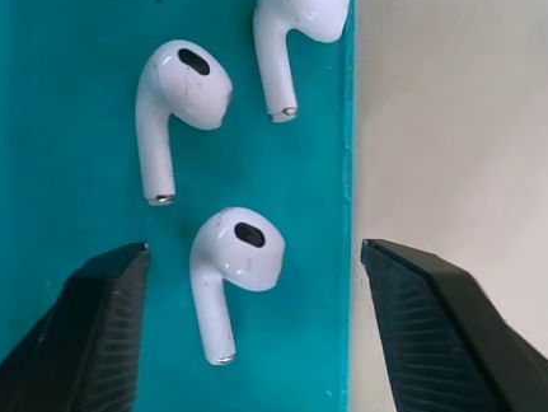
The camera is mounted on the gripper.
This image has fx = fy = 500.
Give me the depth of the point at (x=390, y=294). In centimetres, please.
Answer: 9.2
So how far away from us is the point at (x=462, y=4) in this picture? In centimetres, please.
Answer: 13.0
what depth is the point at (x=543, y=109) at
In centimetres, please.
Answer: 13.4
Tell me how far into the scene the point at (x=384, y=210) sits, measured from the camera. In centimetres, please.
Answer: 12.8
